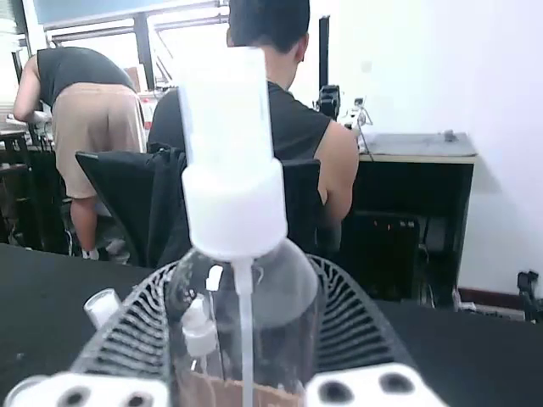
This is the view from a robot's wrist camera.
Operator: Which of the point at 428,75 and the point at 327,297 is at the front, depth-wise?
Robot: The point at 327,297.
Operator: Distance of the point at 197,83 from the lens?
Robot: 0.3 feet.
Operator: Estimate how far from the lens the point at 324,150 is.
Robot: 2.5 feet.
Operator: Can you tell how far the point at 481,253 is from the camera?
Robot: 5.9 feet.
